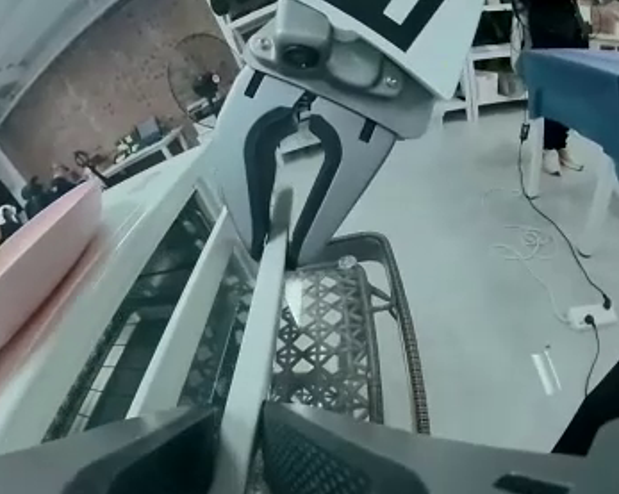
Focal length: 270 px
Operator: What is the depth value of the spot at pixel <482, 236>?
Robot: around 132 centimeters
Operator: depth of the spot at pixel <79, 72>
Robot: around 277 centimeters
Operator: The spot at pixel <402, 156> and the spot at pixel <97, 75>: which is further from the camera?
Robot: the spot at pixel <97, 75>
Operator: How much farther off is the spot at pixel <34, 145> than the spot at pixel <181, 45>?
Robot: around 45 centimeters
